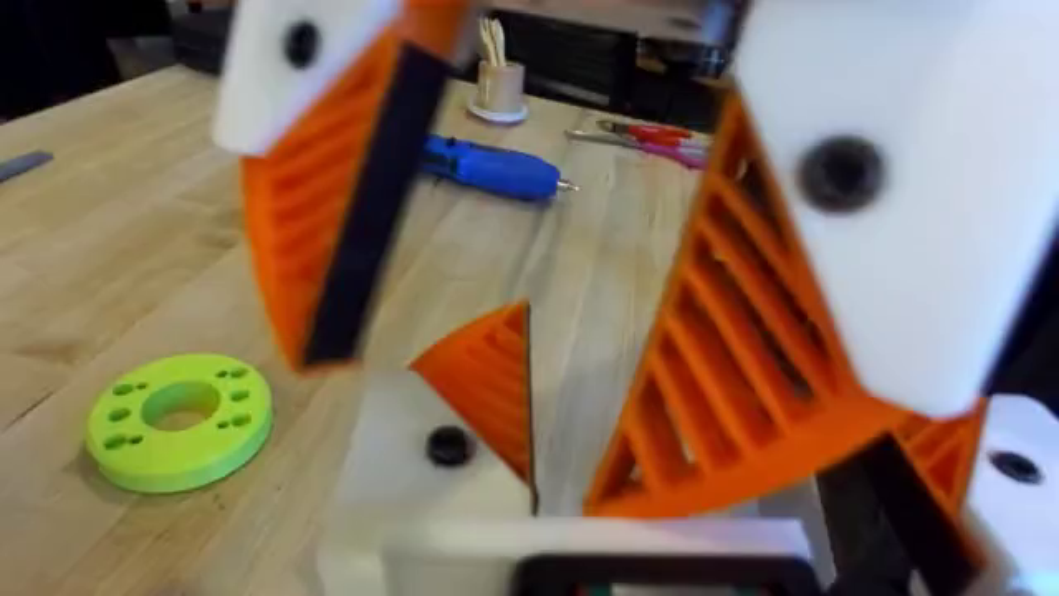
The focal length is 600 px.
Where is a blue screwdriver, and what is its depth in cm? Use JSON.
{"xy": [505, 173], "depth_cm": 60.5}
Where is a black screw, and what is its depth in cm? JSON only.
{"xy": [450, 444], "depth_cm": 15.0}
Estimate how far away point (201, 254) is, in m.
0.472
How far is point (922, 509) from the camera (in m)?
0.129
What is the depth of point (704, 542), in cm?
8.7
